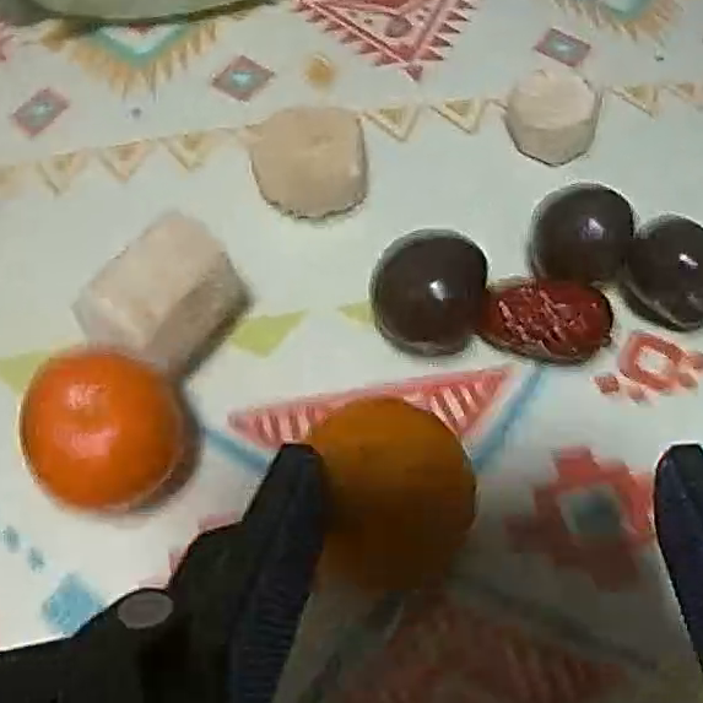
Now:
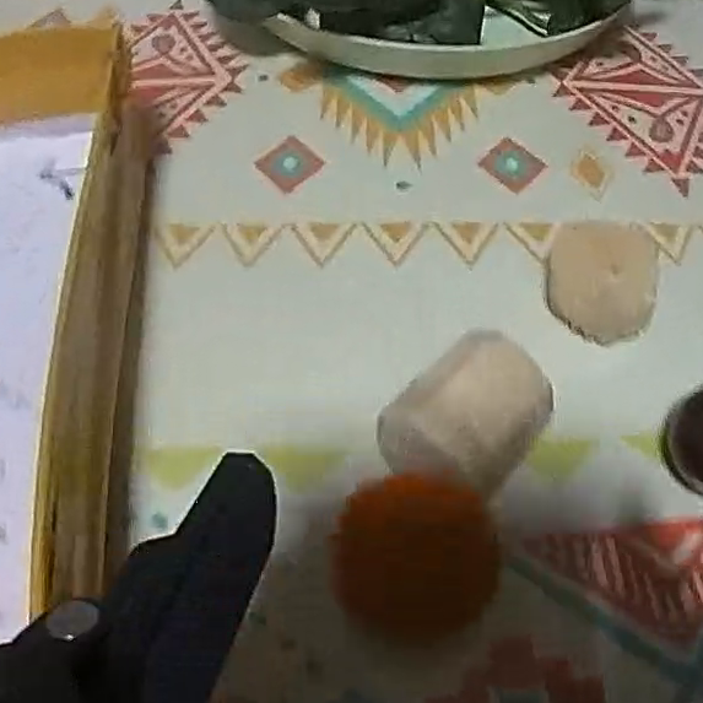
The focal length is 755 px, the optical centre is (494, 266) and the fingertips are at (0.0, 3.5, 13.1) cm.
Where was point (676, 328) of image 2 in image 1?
[396, 199]
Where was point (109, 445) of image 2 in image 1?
out of view
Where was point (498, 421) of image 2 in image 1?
[171, 294]
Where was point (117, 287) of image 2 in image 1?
out of view
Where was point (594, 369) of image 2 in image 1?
[307, 248]
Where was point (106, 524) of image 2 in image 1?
out of view
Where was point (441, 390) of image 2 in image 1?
[115, 270]
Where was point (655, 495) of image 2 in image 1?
[365, 360]
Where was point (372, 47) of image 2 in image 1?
out of view
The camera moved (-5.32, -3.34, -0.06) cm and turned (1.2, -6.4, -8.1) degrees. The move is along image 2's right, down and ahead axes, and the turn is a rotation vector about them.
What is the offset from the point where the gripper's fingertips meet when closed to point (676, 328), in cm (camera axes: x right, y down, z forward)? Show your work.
Match in image 1: (396, 199)
Lens distortion: small
Corrected for the turn = (396, 199) rotated by (-1.2, 6.4, 8.1) degrees = (490, 208)
Shift in x = 490 - 676 = -186 px
Pixels from centre = 490 - 494 = -4 px
Depth = (focal length * move right - pixels from centre * move ahead) / shift = (755 * (-5.32) - (-4) * (-0.06)) / (-186) = (-4016.6 - 0.24) / (-186) = -4016.84 / (-186) = 21.6 cm
Right of the camera = (x - centre x) * depth / focal length = (676 - 494) * 21.6 / 755 = 5.2 cm
Down from the camera = (y - centre y) * depth / focal length = (328 - 266) * 21.6 / 755 = 1.8 cm
Offset = (right, down, depth) - fingertips = (5.2, 1.8, 21.6) - (0.0, 3.5, 13.1) = (5.2, -1.7, 8.5) cm
If I closed now, would that point be between the fingertips? no
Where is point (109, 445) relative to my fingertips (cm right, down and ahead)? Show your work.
Match in image 1: out of view, so can't triangulate
Estimated depth ≈ 15.6 cm
Right of the camera ≈ -9.0 cm
Down from the camera ≈ 4.2 cm
Offset = (right, down, depth) - fingertips = (-9.0, 4.2, 15.6) - (0.0, 3.5, 13.1) = (-9.0, 0.7, 2.5) cm
If I closed now, would that point be between the fingertips? no
